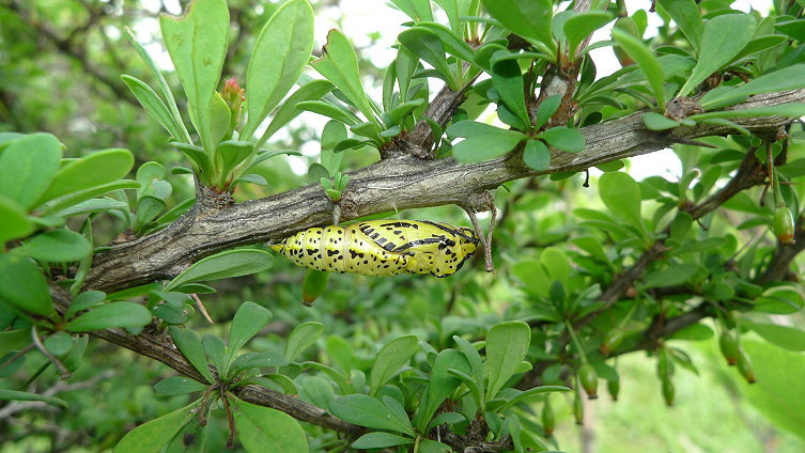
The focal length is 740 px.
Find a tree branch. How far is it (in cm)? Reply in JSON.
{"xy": [181, 364], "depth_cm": 8.2}
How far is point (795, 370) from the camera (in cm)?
12.0
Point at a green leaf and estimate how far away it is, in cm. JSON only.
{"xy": [161, 86], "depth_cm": 7.9}
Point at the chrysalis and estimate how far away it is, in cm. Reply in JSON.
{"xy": [382, 248], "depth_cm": 9.7}
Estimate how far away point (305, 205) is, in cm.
8.3
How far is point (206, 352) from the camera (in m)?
0.082
